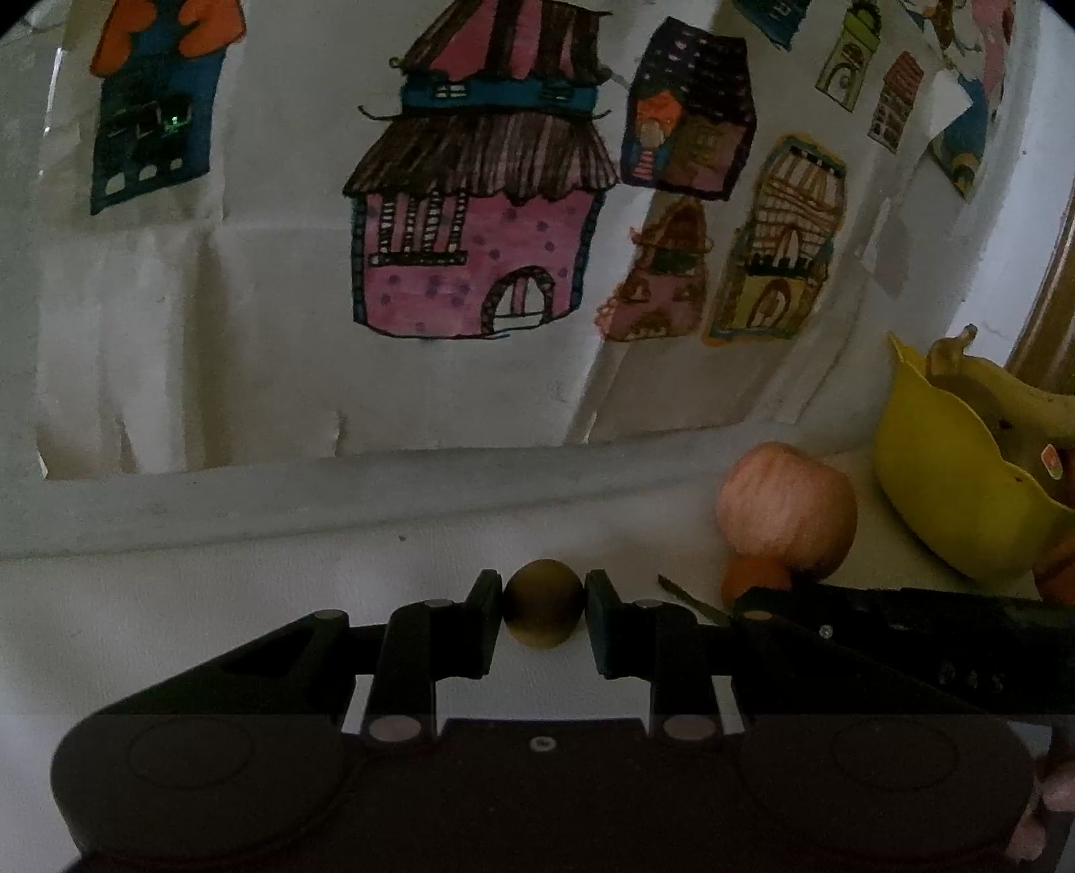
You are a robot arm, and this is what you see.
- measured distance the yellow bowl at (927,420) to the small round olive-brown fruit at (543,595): 10.5 inches
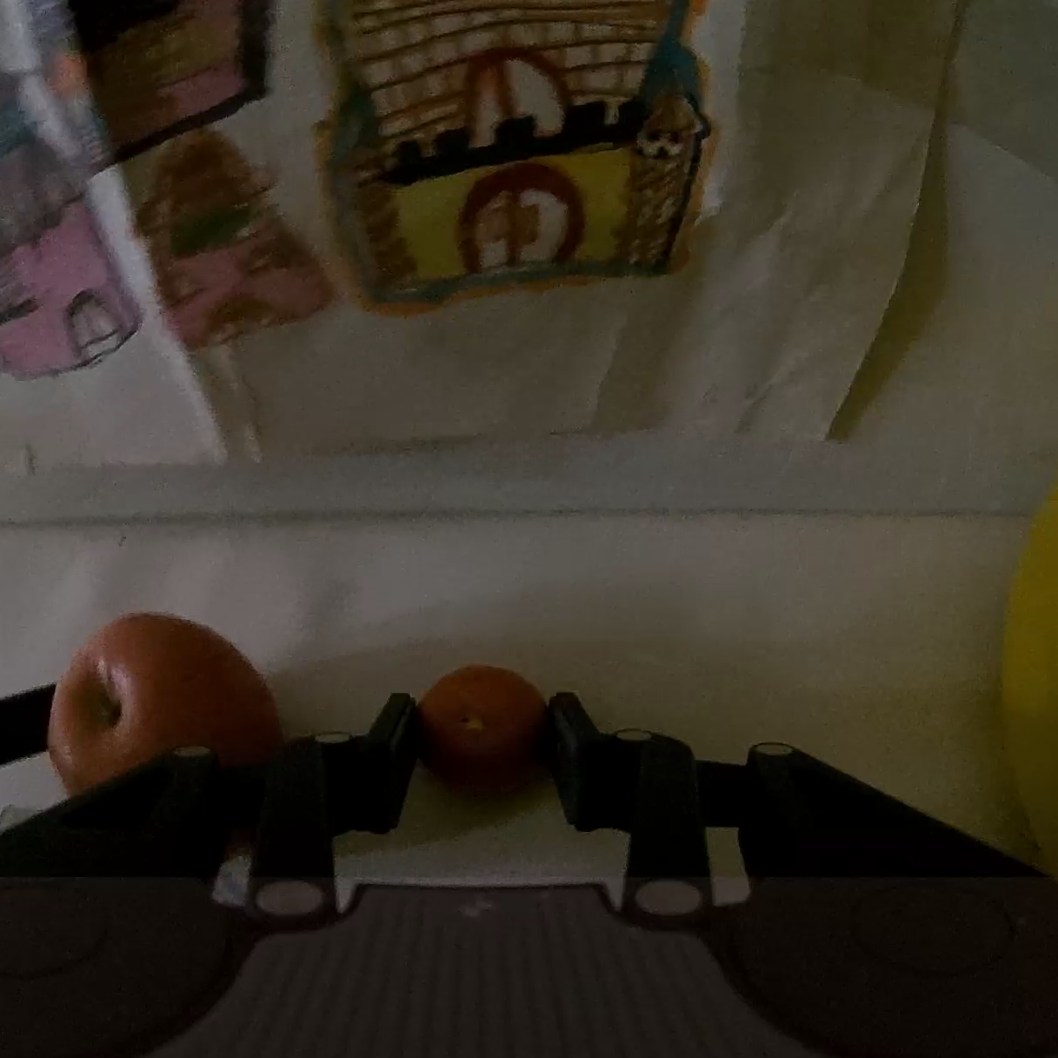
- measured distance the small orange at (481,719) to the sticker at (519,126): 5.0 inches
